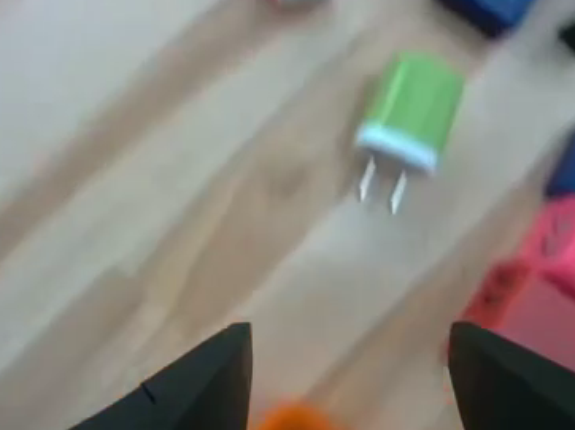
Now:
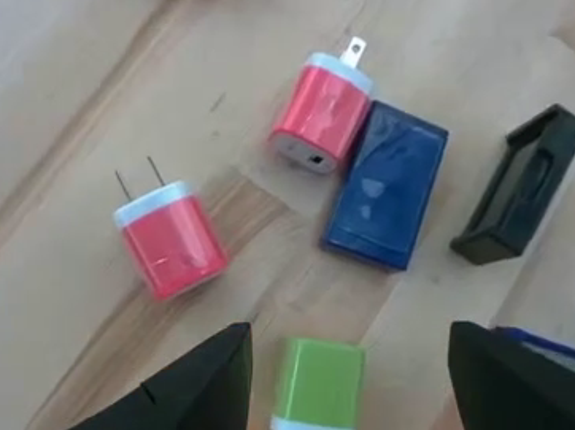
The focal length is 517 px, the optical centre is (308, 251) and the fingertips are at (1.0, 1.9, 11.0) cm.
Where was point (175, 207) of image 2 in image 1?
out of view
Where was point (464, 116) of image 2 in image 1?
out of view
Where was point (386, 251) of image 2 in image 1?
[503, 1]
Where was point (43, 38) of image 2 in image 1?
out of view
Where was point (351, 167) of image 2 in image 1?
out of view
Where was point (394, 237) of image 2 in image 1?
out of view
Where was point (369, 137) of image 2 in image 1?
out of view
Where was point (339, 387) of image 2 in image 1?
[433, 104]
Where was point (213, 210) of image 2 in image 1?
out of view
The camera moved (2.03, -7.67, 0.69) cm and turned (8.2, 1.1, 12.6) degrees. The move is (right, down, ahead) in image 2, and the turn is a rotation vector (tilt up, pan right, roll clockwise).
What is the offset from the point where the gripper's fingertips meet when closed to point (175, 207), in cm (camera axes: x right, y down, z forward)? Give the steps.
Same point in image 1: out of view, so can't triangulate
Depth ~ 17.2 cm
Right of the camera = (x - centre x) * depth / focal length = (175 - 308) * 17.2 / 517 = -4.4 cm
Down from the camera = (y - centre y) * depth / focal length = (207 - 251) * 17.2 / 517 = -1.5 cm
Offset = (right, down, depth) - fingertips = (-4.4, -1.5, 17.2) - (1.0, 1.9, 11.0) = (-5.4, -3.4, 6.2) cm
Between the fingers? no
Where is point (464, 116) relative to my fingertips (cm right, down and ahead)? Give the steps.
Same point in image 1: out of view, so can't triangulate
Depth ~ 22.1 cm
Right of the camera = (x - centre x) * depth / focal length = (464 - 308) * 22.1 / 517 = 6.7 cm
Down from the camera = (y - centre y) * depth / focal length = (116 - 251) * 22.1 / 517 = -5.8 cm
Offset = (right, down, depth) - fingertips = (6.7, -5.8, 22.1) - (1.0, 1.9, 11.0) = (5.7, -7.7, 11.1) cm
Between the fingers? no
